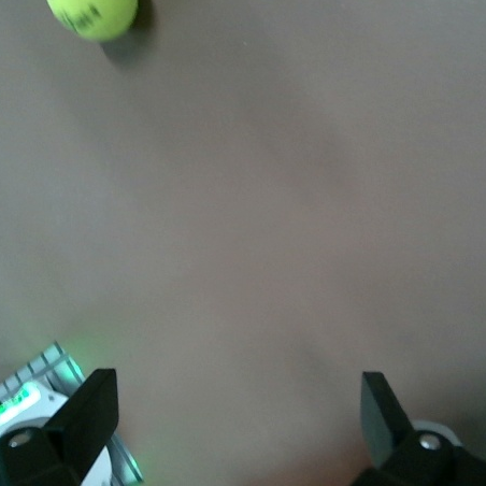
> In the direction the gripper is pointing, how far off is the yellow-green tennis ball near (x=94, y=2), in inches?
Around 5.6 in
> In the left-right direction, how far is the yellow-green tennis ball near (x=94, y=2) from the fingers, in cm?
Left 10.8 cm
